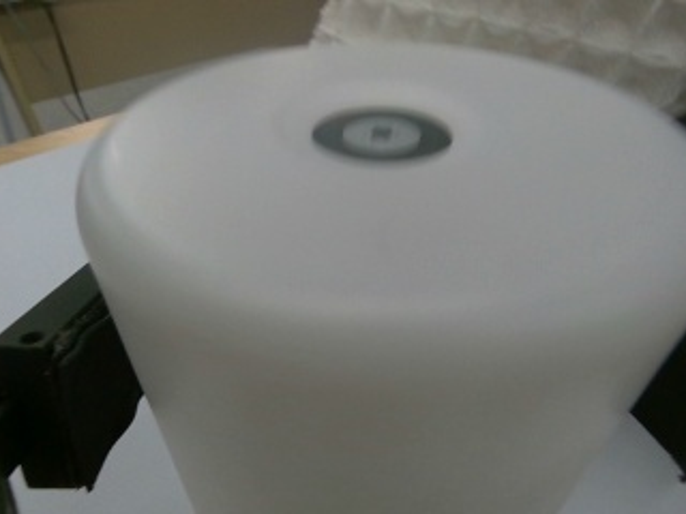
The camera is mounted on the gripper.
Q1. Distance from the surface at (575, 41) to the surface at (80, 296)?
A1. Around 11.4 cm.

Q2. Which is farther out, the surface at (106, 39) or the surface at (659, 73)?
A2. The surface at (106, 39) is deeper.

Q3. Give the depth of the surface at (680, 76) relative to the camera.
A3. I'd estimate 10.3 cm.

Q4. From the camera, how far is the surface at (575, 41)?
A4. The surface at (575, 41) sits about 10.6 cm away.

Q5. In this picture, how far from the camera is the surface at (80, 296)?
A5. Close to 7.3 cm.

